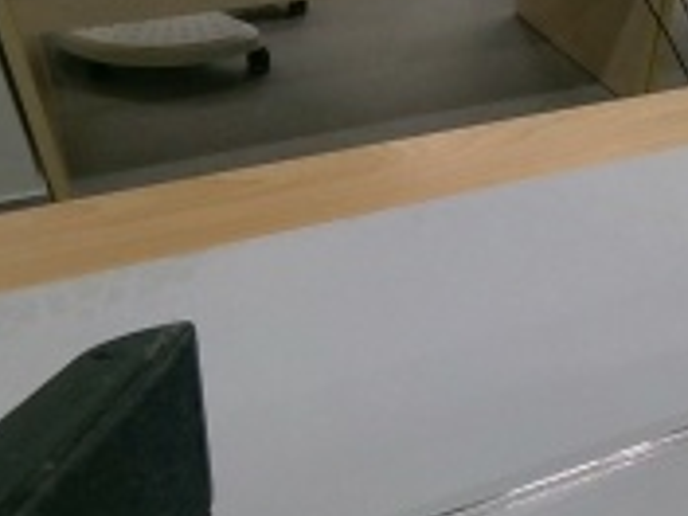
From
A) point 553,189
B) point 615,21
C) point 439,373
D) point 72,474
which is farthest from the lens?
point 615,21

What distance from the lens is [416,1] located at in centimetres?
228.0

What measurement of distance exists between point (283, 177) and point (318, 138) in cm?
125.2

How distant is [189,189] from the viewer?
18.80 inches

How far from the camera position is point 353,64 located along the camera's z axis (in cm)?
198.7

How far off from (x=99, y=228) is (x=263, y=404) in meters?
0.173

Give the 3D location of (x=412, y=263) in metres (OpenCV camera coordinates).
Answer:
(0.032, 0.003, 0.385)

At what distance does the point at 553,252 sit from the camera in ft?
1.265

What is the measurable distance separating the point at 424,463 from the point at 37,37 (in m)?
1.249

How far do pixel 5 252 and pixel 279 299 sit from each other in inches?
5.92

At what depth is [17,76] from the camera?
1.377 meters

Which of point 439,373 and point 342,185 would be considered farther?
point 342,185

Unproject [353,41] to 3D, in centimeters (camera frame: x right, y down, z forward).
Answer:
(3.0, -51.9, 209.2)

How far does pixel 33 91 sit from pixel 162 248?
1066mm

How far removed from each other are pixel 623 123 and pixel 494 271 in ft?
0.660

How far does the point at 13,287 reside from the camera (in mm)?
413

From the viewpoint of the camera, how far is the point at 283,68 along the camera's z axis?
1983 mm

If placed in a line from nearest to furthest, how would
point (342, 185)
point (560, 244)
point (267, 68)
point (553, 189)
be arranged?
point (560, 244)
point (553, 189)
point (342, 185)
point (267, 68)

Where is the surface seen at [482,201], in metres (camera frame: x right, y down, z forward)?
(0.070, -0.028, 0.422)

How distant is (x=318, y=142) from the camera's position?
1703 mm

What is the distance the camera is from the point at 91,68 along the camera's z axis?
79.15 inches

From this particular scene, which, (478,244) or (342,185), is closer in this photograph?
(478,244)

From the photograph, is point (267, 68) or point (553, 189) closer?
point (553, 189)
